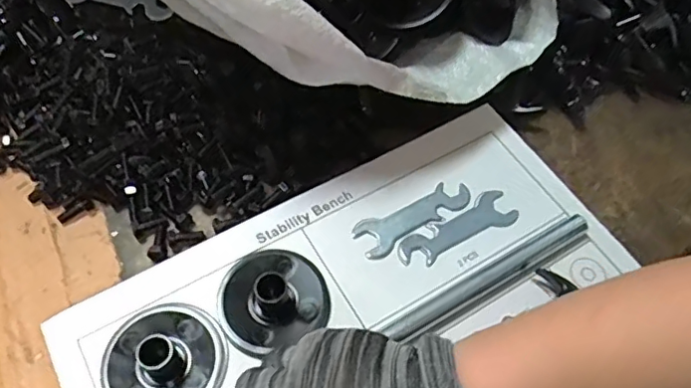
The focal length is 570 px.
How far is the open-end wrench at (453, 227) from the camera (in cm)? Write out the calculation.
Opposite edges: (406, 265), (515, 210)
Real size across the view ≈ 8.8 cm
Apparent size = √((515 - 406)² + (265 - 210)²) = 122 px
Depth = focal length · real size / apparent size = 570 · 8.8 / 122 = 41.1 cm
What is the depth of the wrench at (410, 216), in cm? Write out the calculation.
Opposite edges: (365, 254), (469, 189)
Real size across the view ≈ 8.9 cm
Apparent size = √((469 - 365)² + (254 - 189)²) = 123 px
Depth = focal length · real size / apparent size = 570 · 8.9 / 123 = 41.2 cm
